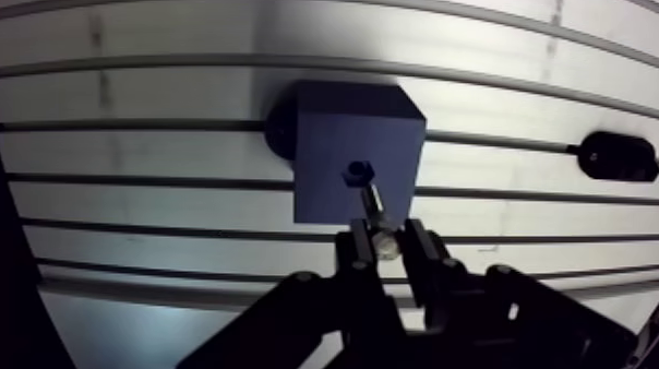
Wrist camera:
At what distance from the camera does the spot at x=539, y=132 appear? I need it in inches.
12.7in
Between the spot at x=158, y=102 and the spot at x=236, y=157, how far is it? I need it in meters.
0.074m
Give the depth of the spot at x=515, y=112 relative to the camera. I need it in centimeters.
31.3cm
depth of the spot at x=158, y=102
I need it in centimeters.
28.9cm
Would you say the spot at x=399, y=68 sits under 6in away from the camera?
No
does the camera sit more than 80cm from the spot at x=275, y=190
No
